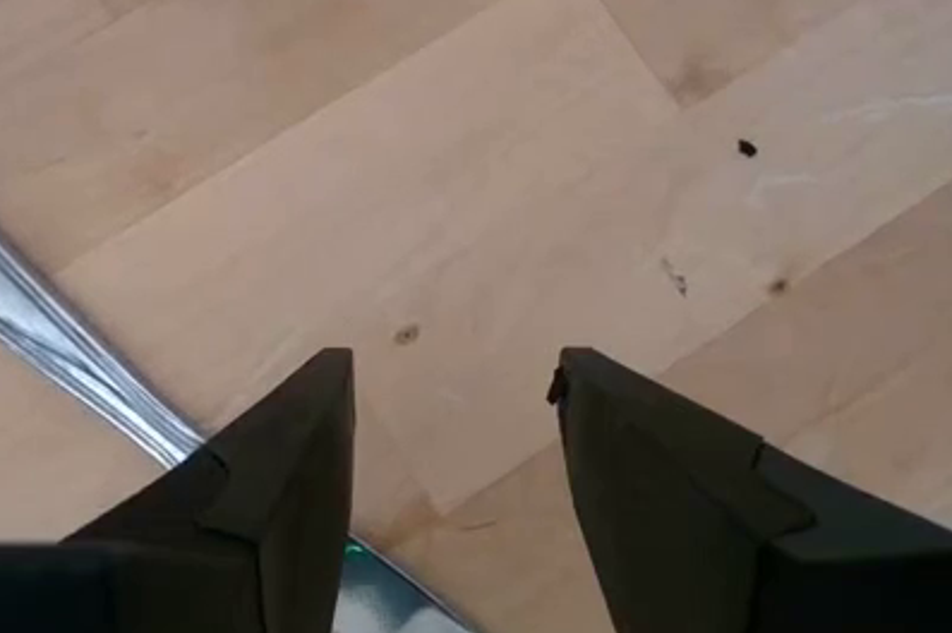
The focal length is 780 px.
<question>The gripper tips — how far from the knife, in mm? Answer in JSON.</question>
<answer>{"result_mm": 83}</answer>
